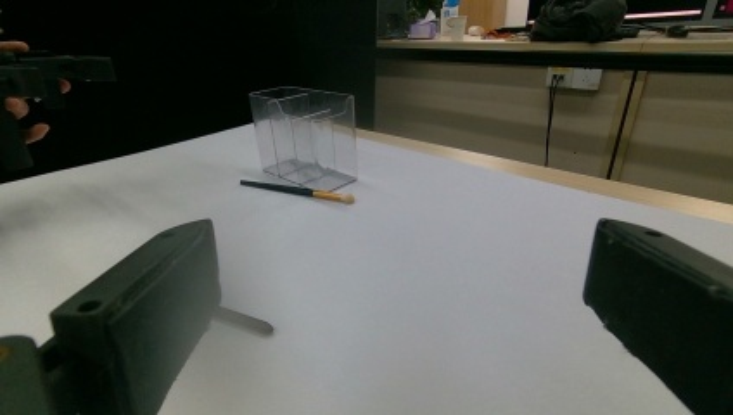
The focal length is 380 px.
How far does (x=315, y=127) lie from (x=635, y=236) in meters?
0.358

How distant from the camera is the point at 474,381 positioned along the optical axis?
0.206m

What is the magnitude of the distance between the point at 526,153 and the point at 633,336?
1.560 metres

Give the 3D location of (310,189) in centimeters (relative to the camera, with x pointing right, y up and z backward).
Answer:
(-6.3, 2.2, -43.2)

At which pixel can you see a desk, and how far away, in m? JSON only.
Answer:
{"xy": [555, 45], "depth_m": 1.260}

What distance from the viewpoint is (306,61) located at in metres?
1.189

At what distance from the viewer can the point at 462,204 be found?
1.277ft

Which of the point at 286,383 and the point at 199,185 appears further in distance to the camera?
the point at 199,185

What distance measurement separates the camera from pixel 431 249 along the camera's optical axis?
32.1 centimetres

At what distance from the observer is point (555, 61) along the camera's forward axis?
4.084 ft

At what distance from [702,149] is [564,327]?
4.459ft

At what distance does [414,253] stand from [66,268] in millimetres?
295

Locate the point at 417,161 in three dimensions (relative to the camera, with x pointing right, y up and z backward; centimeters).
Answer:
(7.0, 6.2, -50.3)

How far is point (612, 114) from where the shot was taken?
128.2 cm

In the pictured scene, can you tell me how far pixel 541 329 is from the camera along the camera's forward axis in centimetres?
23.5

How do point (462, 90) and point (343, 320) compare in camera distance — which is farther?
point (462, 90)

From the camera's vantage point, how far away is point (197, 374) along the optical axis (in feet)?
0.718

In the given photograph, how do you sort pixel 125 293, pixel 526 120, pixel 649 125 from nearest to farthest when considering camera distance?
pixel 125 293
pixel 649 125
pixel 526 120
